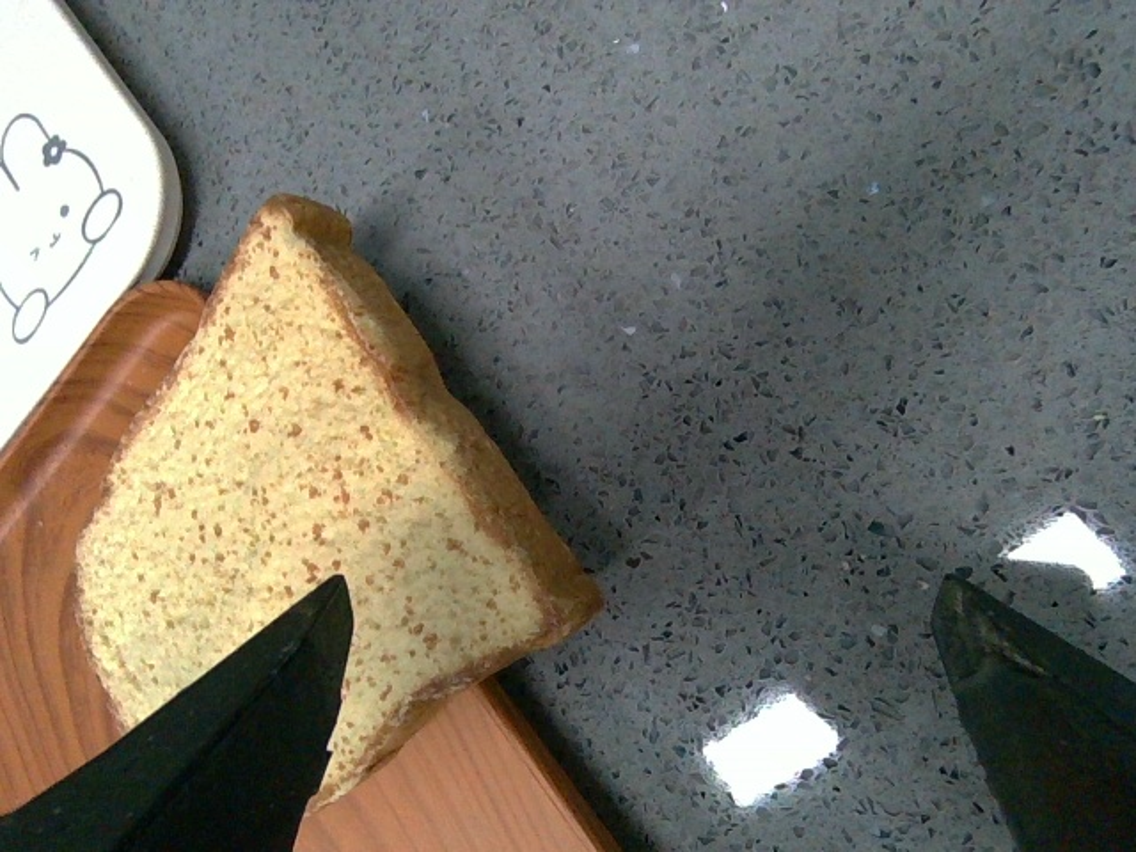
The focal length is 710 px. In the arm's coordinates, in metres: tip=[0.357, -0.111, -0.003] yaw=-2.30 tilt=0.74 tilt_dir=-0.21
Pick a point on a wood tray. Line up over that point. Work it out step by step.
Wood tray: pixel (43, 554)
Going straight down, the gripper lands at: (715, 564)
Gap right in the picture ≈ -0.221 m
Gap up in the picture ≈ -0.007 m
Picture right, in the arm's axes = (cos(yaw), sin(yaw)) = (cos(-2.30), sin(-2.30)) = (-0.666, -0.746)
Picture up, in the arm's axes = (-sin(yaw), cos(yaw)) = (0.746, -0.666)
Move = gap right · picture right + gap up · picture up = -0.221 · (-0.666, -0.746) + (-0.007) · (0.746, -0.666) = (0.142, 0.170) m
New position = tip + move = (0.357, -0.111) + (0.142, 0.170) = (0.499, 0.059) m
Length of the move = √(0.142² + 0.170²) = 0.222 m
Lined up before the move (within 0.02 m)? 0.222 ≥ 0.02, so no
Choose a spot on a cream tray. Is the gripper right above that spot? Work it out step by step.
Cream tray: pixel (71, 197)
Going straight down, the gripper lands at: (715, 564)
Gap right in the picture ≈ -0.215 m
Gap up in the picture ≈ 0.113 m
Picture right, in the arm's axes = (cos(yaw), sin(yaw)) = (cos(-2.30), sin(-2.30)) = (-0.666, -0.746)
Picture up, in the arm's axes = (-sin(yaw), cos(yaw)) = (0.746, -0.666)
Move = gap right · picture right + gap up · picture up = -0.215 · (-0.666, -0.746) + 0.113 · (0.746, -0.666) = (0.227, 0.085) m
New position = tip + move = (0.357, -0.111) + (0.227, 0.085) = (0.584, -0.026) m
Length of the move = √(0.227² + 0.085²) = 0.242 m
Lined up (within 0.02 m)? 0.242 ≥ 0.02, so no
